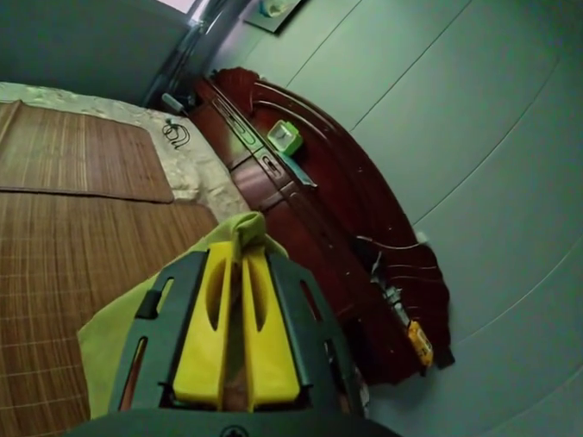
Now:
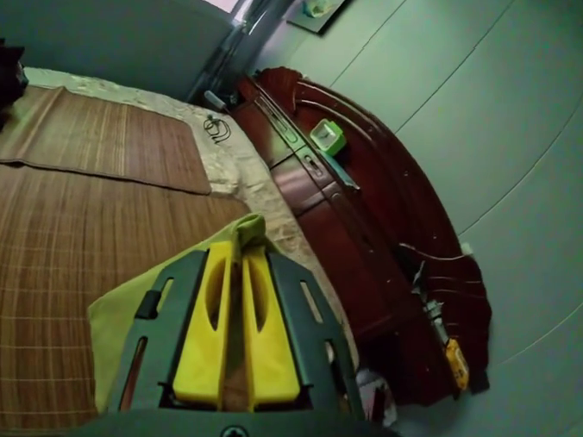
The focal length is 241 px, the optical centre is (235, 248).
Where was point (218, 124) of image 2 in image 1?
[177, 128]
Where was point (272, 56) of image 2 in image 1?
[229, 56]
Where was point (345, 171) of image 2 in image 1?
[302, 169]
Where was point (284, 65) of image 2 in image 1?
[240, 65]
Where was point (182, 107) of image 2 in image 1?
[139, 112]
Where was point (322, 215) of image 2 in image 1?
[281, 214]
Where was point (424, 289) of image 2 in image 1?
[383, 277]
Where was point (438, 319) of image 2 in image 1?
[398, 304]
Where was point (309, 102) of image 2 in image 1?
[265, 102]
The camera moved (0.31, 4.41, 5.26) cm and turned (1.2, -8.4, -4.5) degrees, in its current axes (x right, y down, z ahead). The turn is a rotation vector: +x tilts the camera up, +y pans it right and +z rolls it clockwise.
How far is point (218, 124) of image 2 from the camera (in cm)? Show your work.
Same point in image 1: (177, 128)
Lens distortion: too large to triangulate
Depth by eye ~ 186.2 cm
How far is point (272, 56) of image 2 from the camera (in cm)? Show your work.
Same point in image 1: (229, 56)
Lens distortion: too large to triangulate
Depth by eye ~ 217.1 cm
